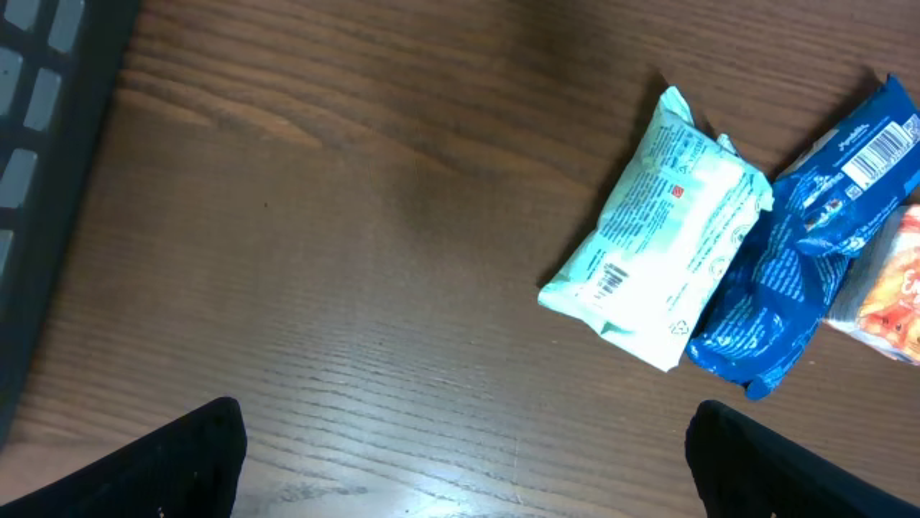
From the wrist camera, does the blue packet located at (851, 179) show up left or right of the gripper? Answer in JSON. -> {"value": "right"}
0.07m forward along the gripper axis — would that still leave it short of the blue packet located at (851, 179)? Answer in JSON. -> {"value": true}
